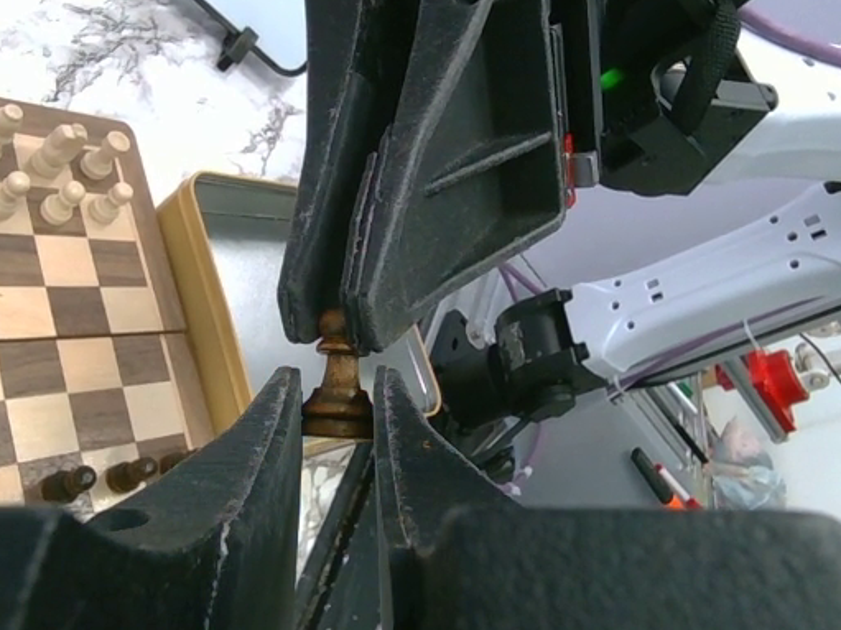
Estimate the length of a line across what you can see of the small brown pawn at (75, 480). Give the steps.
Physical span ≈ 2.8 cm
Edge pixels: (42, 498), (95, 471)
Apparent span = √((95 - 42)² + (498 - 471)²) = 59 px
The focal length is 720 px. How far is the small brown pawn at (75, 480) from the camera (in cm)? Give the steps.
Depth = focal length · physical span / apparent span = 720 · 2.8 / 59 = 34.2 cm
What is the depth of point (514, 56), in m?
0.173
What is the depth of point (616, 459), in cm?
84.5
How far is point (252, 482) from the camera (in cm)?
8.6
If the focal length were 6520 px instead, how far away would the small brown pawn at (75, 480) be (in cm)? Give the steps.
Depth = focal length · physical span / apparent span = 6520 · 2.8 / 59 = 309.4 cm
